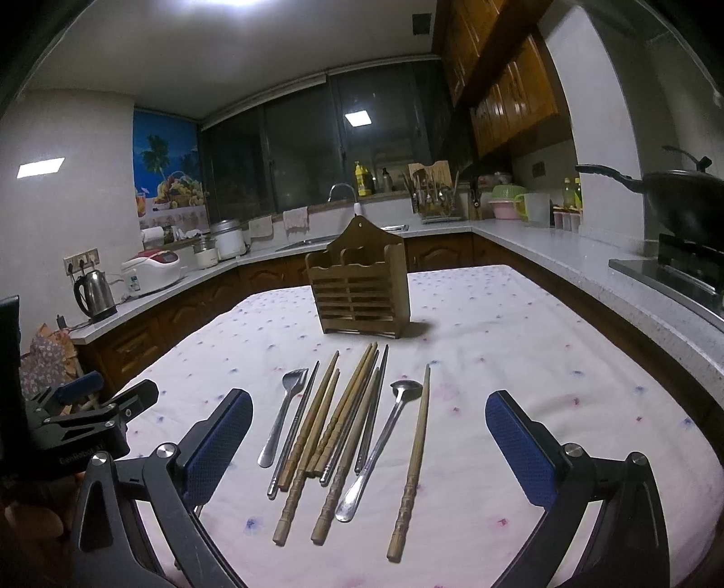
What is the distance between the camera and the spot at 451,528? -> 13.3 centimeters
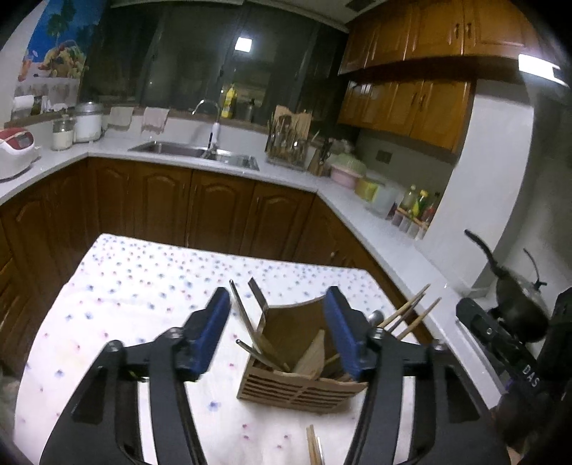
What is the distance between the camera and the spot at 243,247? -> 135.3 centimeters
